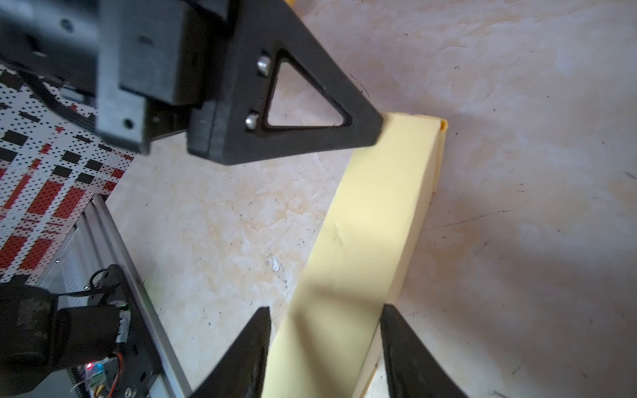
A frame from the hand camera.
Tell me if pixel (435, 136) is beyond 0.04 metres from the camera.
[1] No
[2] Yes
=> [2]
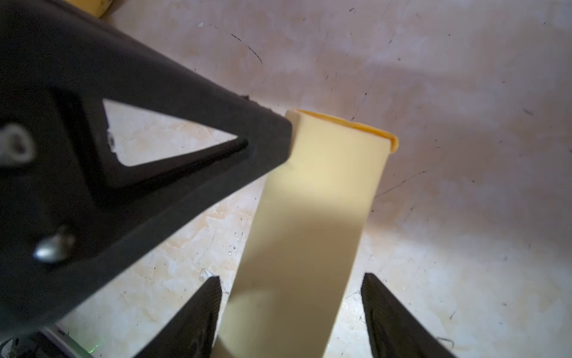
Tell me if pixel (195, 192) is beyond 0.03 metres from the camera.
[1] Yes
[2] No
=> [1]
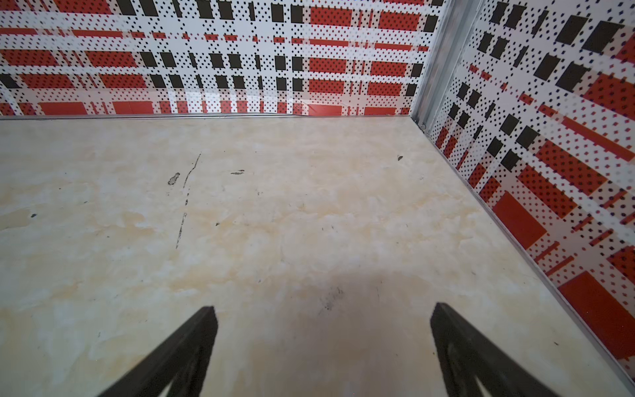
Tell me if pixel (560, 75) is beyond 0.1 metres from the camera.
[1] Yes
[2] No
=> [1]
